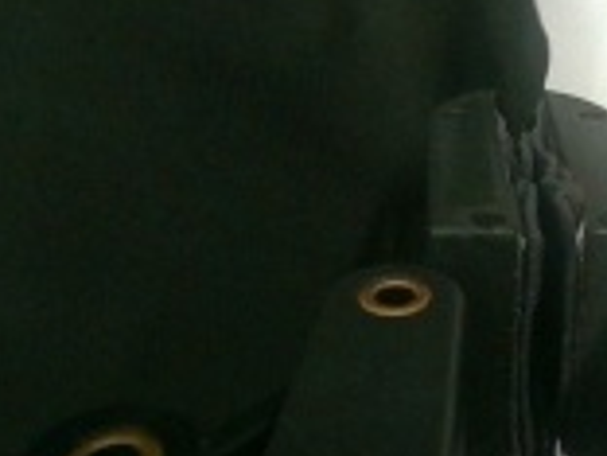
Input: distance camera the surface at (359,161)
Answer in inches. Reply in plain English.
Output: The range from the camera to the surface at (359,161) is 5.0 in.
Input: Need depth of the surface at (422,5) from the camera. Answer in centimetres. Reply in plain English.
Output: The surface at (422,5) lies at roughly 12.2 cm from the camera.
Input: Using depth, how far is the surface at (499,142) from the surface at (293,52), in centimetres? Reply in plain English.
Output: The surface at (293,52) lies at a distance from the surface at (499,142) of about 5.0 cm.
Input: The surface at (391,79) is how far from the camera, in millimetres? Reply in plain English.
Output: The estimated depth of the surface at (391,79) from the camera is 123 mm.
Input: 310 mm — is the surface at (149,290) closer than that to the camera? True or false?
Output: True
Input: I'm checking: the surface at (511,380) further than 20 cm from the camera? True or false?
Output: False
